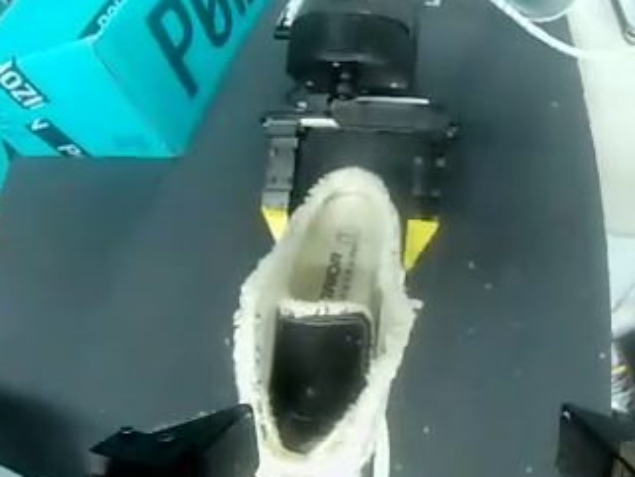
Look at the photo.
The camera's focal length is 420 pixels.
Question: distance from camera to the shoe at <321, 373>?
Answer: 20.1 cm.

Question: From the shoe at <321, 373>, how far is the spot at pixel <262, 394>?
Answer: 3.2 cm.

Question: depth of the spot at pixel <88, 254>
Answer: 37.1 cm.

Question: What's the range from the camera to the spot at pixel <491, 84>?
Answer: 35.9 cm.

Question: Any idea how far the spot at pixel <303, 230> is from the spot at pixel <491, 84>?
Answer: 25.0 cm.

